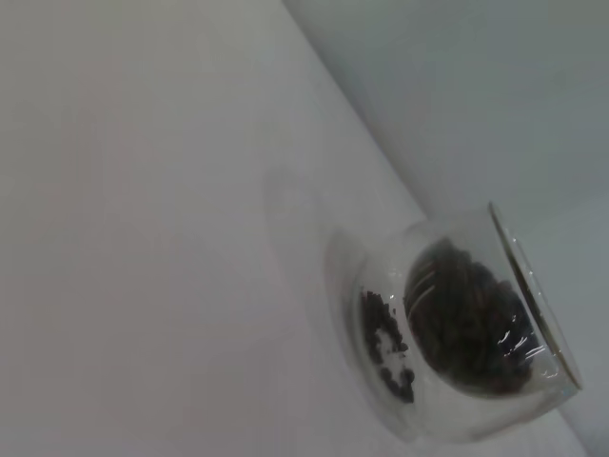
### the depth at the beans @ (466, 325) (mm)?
Looks like 233 millimetres.

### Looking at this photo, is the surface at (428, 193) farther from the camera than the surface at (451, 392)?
yep

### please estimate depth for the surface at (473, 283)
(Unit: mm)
The surface at (473, 283) sits about 234 millimetres away.

